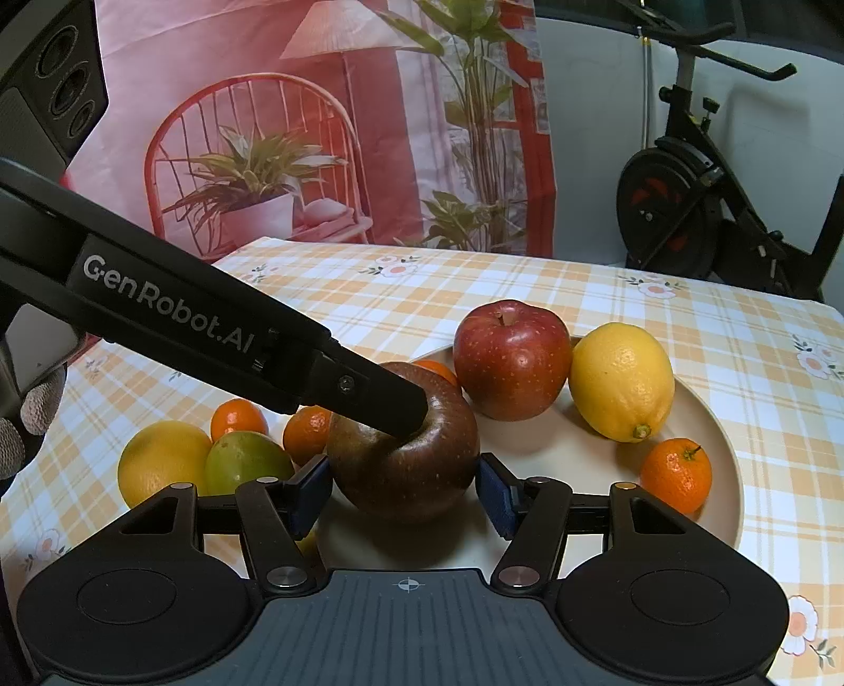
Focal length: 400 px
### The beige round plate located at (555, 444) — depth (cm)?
18.9 centimetres

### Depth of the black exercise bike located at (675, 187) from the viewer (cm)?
86.6 centimetres

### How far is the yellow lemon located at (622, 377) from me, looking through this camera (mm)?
159 millimetres

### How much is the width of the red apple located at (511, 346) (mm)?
58 millimetres

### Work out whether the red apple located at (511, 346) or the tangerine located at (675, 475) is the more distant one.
the red apple

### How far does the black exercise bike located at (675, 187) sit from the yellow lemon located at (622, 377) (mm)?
1135 millimetres

